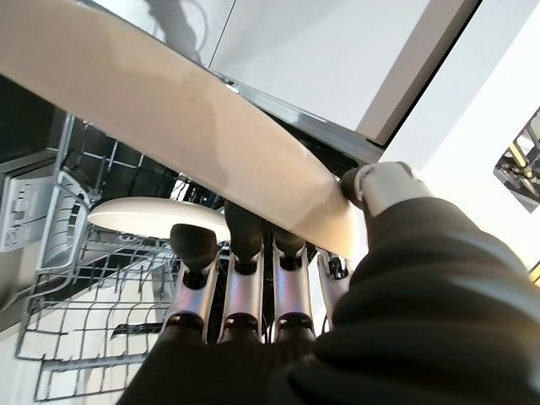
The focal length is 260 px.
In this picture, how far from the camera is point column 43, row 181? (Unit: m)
0.318 meters
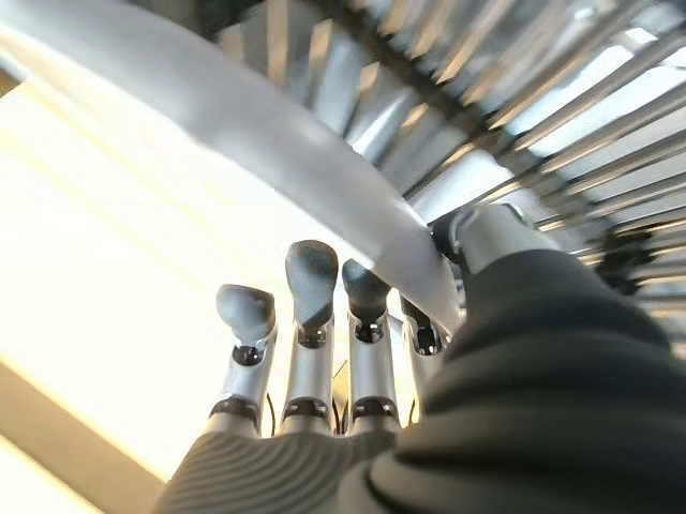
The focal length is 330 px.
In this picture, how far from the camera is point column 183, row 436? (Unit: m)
0.363 meters
